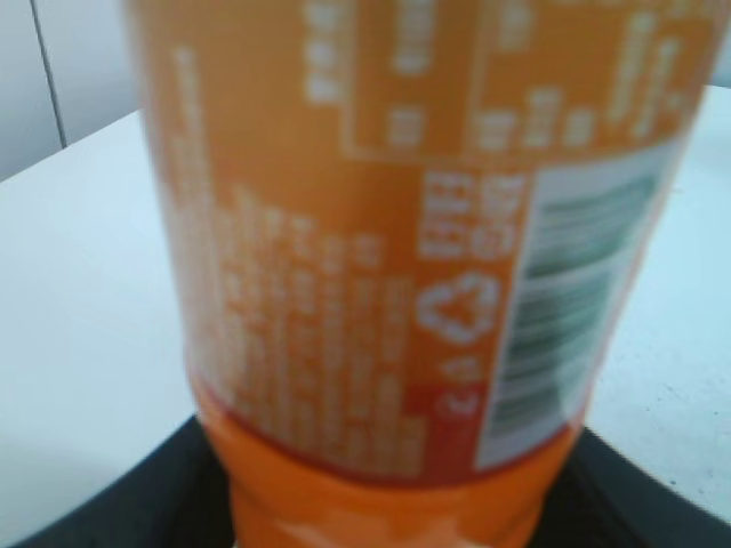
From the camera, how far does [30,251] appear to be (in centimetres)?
27.7

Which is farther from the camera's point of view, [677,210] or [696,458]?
[677,210]

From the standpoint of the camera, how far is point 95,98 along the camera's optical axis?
40.7 cm

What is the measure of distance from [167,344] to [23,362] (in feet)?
0.172

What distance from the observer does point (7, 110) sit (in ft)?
1.130

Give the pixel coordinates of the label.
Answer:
(399,228)

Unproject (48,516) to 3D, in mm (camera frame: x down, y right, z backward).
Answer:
(79, -96, -171)

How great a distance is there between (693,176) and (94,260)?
415mm

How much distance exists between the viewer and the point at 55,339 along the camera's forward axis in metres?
0.232

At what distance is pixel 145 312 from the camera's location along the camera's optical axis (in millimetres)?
251

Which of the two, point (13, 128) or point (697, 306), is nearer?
point (697, 306)

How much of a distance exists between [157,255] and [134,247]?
0.014 metres

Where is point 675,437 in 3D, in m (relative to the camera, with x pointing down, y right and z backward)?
(0.071, 0.120, -0.220)

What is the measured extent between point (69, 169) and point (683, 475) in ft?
1.161

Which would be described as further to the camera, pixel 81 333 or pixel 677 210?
pixel 677 210

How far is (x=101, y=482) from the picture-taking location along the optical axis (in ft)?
0.596

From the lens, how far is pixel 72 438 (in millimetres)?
194

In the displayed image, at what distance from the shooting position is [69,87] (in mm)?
381
